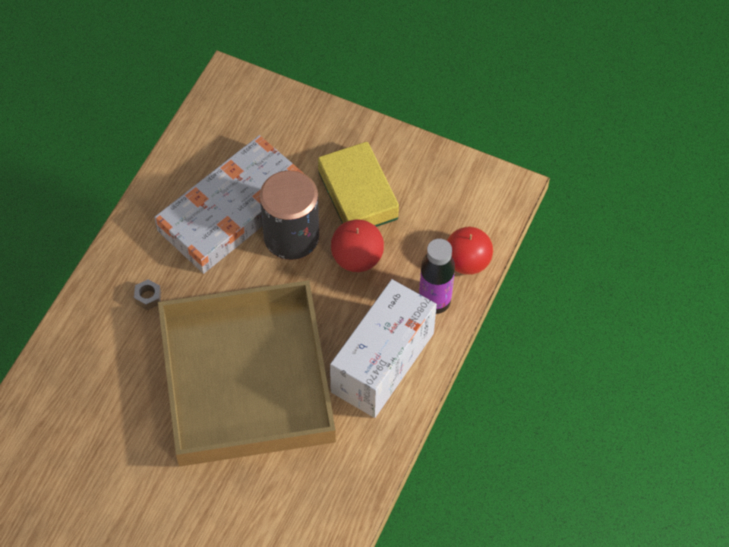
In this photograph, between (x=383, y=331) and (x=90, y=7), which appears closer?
(x=383, y=331)

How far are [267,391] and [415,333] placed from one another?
0.671 ft

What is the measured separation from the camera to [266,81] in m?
2.161

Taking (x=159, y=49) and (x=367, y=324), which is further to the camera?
(x=159, y=49)

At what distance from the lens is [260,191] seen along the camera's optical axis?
1943 mm

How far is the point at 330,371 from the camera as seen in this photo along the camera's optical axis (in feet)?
6.129

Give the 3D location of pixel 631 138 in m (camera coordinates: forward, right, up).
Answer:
(3.049, 0.534, 0.270)

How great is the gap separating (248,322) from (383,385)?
8.57 inches

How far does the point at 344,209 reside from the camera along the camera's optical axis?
6.608 ft

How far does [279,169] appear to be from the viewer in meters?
2.044

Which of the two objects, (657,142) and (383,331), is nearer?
(383,331)

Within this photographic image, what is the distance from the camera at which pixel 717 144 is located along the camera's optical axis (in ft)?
9.982

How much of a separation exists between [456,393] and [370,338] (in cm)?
92.3

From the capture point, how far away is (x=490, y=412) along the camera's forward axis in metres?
2.749

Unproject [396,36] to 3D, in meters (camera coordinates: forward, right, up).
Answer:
(3.173, 0.066, 0.492)

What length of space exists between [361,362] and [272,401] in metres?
0.137

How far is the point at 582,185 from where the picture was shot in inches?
117.79
